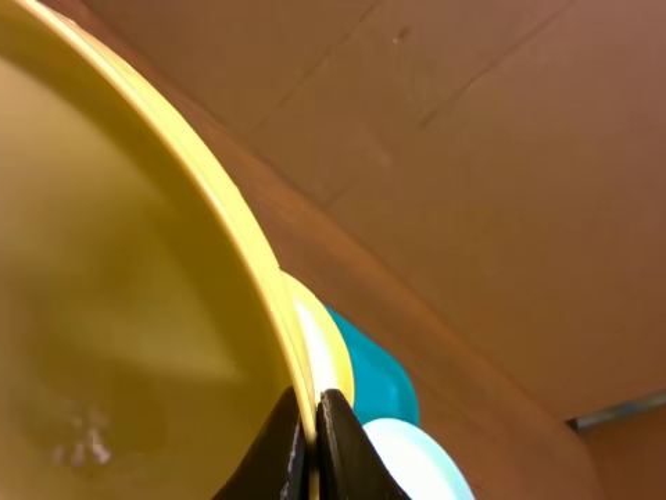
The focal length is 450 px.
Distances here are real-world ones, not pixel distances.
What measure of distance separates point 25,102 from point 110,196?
1.12 inches

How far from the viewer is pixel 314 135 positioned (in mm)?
590

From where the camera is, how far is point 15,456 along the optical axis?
0.126 metres

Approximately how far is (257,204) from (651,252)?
0.557m

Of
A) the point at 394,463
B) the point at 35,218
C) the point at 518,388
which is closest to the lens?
the point at 35,218

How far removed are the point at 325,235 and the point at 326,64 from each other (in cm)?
21.8

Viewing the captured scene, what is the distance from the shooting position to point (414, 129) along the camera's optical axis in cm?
57.5

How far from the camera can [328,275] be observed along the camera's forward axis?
57.5cm

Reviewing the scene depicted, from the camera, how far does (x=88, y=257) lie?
0.104 meters

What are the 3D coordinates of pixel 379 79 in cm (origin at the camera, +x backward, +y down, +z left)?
(-54.1, -20.4, -5.5)

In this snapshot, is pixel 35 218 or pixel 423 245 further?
pixel 423 245

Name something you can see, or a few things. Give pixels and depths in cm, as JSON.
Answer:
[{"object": "plate", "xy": [38, 279], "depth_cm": 11.0}]

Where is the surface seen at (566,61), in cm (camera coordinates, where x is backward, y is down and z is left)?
(-51.5, -21.2, -26.3)

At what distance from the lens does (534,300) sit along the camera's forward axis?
0.726 metres

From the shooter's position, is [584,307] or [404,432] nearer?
[404,432]

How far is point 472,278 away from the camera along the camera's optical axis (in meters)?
0.709

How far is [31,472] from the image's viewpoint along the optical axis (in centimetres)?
12.7

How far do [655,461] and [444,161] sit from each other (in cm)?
67.5
